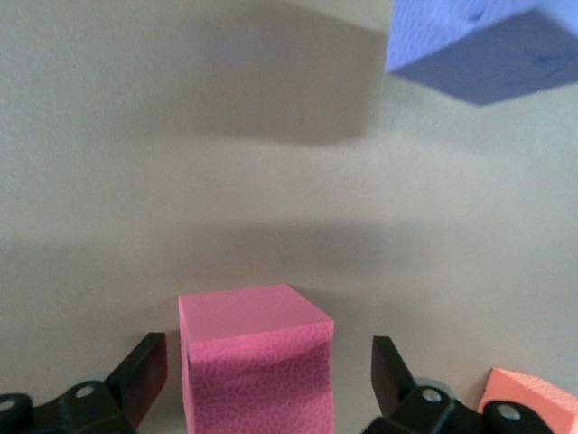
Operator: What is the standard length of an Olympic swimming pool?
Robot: An Olympic swimming pool is 50 metres long.
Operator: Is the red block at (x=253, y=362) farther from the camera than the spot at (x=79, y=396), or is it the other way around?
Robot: The red block at (x=253, y=362), it's more distant.
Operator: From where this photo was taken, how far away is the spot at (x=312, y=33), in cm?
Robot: The spot at (x=312, y=33) sits about 18.5 centimetres away.
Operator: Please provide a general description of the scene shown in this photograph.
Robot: The photograph shows three coloured blocks, one pink, one bluish purple and one orange, against a plain pale surface. Two black gripper fingers enter from the lower edge, with the pink block located between them. Soft shadows fall across the surface.
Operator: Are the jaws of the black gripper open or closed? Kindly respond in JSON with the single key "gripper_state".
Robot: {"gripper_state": "open"}
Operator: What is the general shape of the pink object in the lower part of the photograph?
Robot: It has a box-like, roughly cubic shape.
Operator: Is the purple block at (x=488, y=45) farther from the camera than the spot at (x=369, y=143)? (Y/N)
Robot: N.
